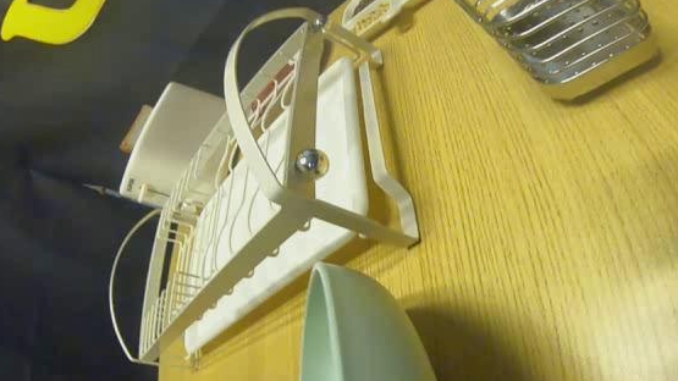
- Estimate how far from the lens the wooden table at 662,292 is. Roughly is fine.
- About 98 mm.
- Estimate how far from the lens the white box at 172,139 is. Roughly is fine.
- About 559 mm.
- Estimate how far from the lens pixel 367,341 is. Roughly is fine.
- About 96 mm.
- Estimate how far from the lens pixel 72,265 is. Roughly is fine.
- About 844 mm.
